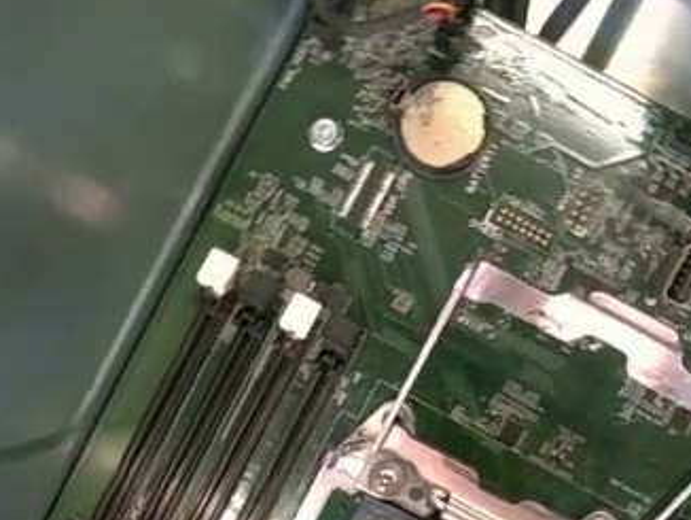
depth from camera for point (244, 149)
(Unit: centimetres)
About 20.8 centimetres
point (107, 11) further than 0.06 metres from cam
Yes
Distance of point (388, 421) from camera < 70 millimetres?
No
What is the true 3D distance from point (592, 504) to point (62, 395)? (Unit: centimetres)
About 12.3 centimetres
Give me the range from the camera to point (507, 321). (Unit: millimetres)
About 198 millimetres
